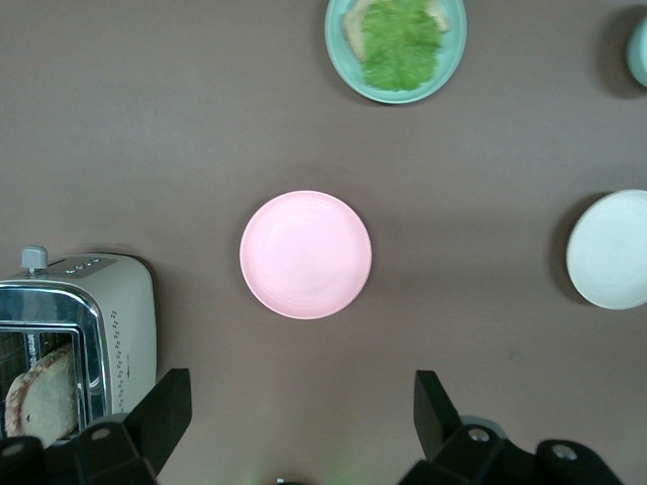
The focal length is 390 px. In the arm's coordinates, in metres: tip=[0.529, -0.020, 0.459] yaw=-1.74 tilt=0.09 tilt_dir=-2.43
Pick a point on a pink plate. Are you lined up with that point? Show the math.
Pink plate: at (306, 243)
Going straight down, the gripper lands at: (300, 245)
Gap right in the picture ≈ 0.010 m
Gap up in the picture ≈ 0.005 m
Picture right, in the arm's axes = (cos(yaw), sin(yaw)) = (cos(-1.74), sin(-1.74)) = (-0.168, -0.986)
Picture up, in the arm's axes = (-sin(yaw), cos(yaw)) = (0.986, -0.168)
Move = gap right × picture right + gap up × picture up = 0.010 × (-0.168, -0.986) + 0.005 × (0.986, -0.168) = (0.003, -0.011) m
New position = tip + move = (0.529, -0.020) + (0.003, -0.011) = (0.532, -0.031) m
Length of the move = √(0.003² + (-0.011)²) = 0.011 m
Lined up (within 0.02 m)? 0.011 < 0.02, so yes
